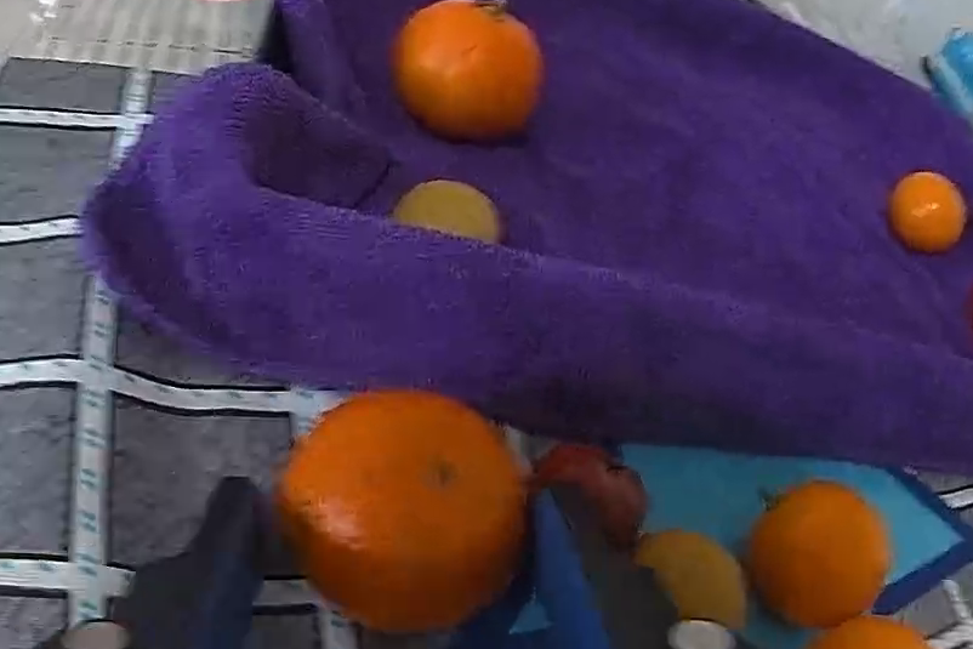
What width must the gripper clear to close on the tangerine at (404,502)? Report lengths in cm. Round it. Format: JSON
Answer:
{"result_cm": 4}
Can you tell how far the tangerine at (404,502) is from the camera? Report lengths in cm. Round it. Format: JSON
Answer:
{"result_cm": 10}
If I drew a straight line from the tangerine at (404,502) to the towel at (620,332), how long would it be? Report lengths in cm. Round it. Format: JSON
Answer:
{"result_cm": 6}
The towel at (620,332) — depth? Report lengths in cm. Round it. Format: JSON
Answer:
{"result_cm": 14}
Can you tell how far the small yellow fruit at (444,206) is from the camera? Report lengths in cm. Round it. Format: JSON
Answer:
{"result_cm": 16}
